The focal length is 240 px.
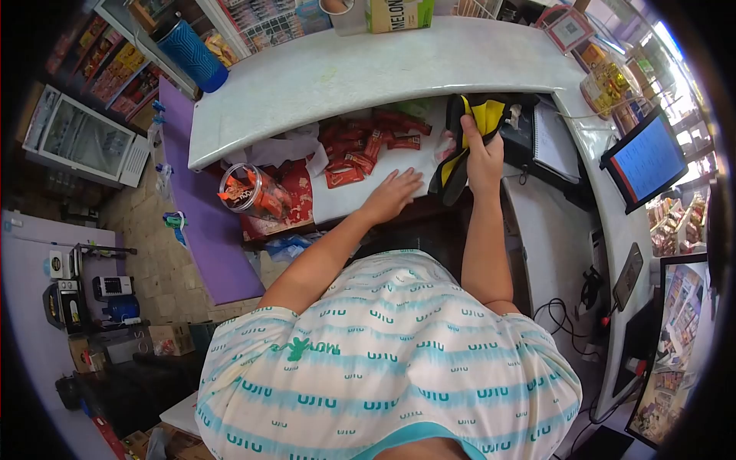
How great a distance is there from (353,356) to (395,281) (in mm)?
139

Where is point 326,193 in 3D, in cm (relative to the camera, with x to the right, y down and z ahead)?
(-9.5, -9.9, 56.0)

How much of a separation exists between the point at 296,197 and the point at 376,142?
9.34 inches

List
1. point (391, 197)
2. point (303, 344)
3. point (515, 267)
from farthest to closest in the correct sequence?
point (515, 267) > point (391, 197) > point (303, 344)

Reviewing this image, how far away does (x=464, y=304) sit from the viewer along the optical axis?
247 mm

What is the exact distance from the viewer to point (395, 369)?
189mm

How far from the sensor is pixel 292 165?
569 millimetres

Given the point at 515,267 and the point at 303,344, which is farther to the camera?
the point at 515,267

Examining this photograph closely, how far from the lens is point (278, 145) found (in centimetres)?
54.4

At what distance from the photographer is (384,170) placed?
602 mm

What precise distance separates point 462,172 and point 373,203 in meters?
0.219

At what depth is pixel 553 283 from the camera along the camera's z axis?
1.630 ft

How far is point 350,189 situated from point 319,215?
98mm

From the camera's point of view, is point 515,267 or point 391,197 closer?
point 391,197

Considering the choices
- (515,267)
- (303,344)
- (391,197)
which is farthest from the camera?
(515,267)

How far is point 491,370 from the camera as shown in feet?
0.530

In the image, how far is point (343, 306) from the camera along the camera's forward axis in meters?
0.252

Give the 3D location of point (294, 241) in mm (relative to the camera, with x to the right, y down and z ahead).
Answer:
(-194, 17, 622)

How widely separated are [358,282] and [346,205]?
10.36 inches

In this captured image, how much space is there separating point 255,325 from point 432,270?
0.295m

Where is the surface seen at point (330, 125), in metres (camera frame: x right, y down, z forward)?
(-0.090, -0.280, 0.556)

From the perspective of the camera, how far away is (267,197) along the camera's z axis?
42.7cm
